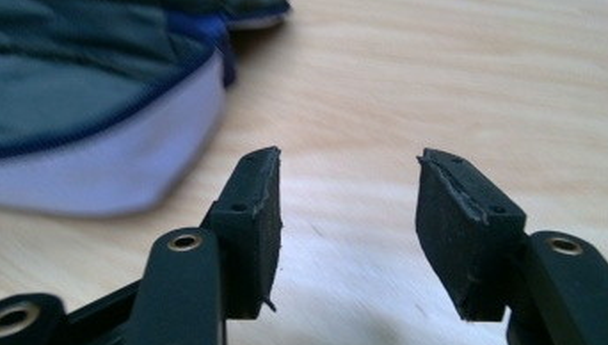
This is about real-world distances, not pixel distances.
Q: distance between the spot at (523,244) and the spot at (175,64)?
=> About 18 centimeters.
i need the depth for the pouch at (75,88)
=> About 21 centimeters.
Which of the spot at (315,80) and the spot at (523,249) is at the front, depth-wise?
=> The spot at (523,249).
